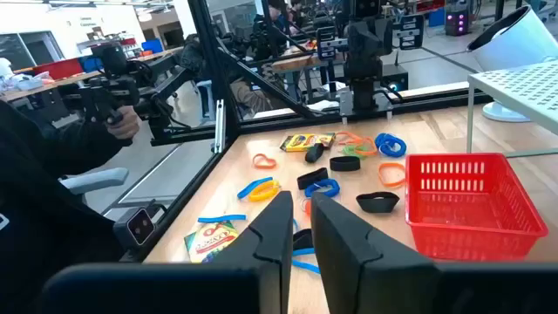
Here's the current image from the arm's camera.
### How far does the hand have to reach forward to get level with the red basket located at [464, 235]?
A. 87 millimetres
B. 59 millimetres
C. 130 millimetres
C

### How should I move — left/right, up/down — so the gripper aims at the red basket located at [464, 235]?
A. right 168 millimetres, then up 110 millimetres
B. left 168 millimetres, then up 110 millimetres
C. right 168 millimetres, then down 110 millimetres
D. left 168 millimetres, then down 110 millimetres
C

